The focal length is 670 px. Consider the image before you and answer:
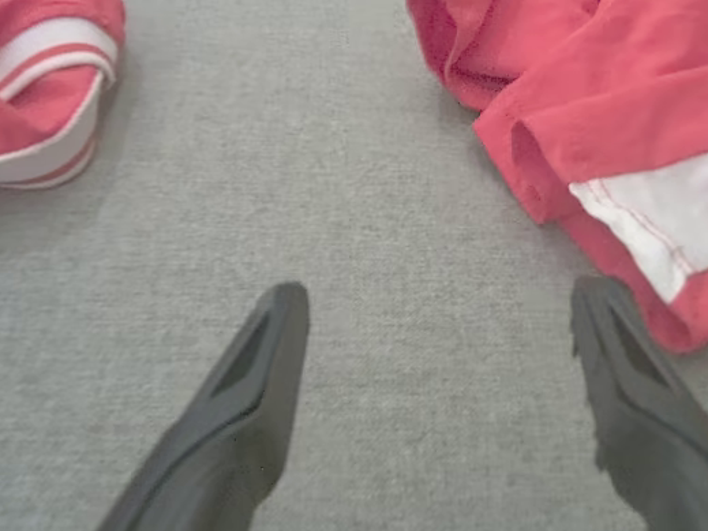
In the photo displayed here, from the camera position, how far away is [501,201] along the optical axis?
220 millimetres

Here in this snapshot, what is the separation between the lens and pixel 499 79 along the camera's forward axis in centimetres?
25.1

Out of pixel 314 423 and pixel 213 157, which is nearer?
pixel 314 423

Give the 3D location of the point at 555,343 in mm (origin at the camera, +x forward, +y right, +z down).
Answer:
(183, 57, 22)

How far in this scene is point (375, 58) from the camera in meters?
0.280

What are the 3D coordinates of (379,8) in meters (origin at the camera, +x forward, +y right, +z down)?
(0.319, 0.013, -0.124)

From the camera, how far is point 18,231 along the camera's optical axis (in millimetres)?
203

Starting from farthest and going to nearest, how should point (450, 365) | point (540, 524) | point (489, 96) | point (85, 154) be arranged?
1. point (489, 96)
2. point (85, 154)
3. point (450, 365)
4. point (540, 524)

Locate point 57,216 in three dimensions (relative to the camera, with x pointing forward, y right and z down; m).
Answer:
(0.208, -0.087, -0.015)

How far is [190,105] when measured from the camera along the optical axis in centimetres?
24.9

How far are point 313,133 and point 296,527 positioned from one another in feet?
0.452

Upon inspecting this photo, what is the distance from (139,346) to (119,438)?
0.083ft

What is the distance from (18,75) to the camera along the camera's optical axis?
220 mm

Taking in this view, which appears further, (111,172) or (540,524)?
(111,172)

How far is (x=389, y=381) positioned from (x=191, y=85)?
14.7 cm

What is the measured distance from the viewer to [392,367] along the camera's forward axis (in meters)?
0.176

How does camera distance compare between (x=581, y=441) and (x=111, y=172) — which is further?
(x=111, y=172)

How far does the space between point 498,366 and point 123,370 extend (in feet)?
0.314

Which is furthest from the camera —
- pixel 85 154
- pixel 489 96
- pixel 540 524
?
pixel 489 96

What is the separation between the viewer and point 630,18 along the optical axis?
0.227m

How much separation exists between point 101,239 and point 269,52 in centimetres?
11.7

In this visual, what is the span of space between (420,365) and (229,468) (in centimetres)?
10.6

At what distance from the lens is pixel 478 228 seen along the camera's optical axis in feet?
0.690
